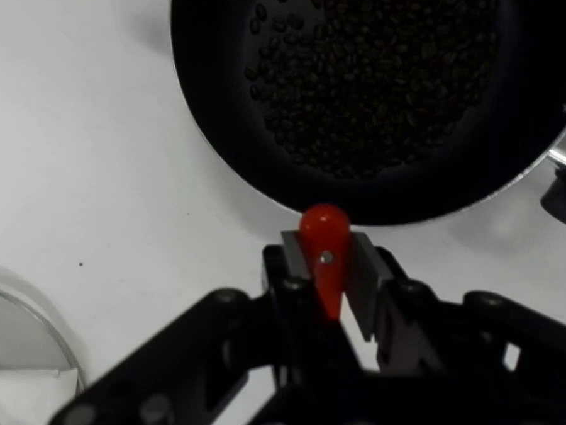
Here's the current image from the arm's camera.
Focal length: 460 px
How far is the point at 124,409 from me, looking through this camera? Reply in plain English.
The point at 124,409 has a depth from the camera of 81 millimetres.

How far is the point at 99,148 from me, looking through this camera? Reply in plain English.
The point at 99,148 has a depth from the camera of 399 millimetres.

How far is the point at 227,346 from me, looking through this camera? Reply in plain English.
The point at 227,346 has a depth from the camera of 111 millimetres.

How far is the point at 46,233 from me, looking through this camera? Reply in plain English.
The point at 46,233 has a depth from the camera of 413 millimetres.

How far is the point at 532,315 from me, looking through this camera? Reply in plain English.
The point at 532,315 has a depth from the camera of 124 millimetres.

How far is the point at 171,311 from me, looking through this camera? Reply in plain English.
The point at 171,311 has a depth from the camera of 414 millimetres.

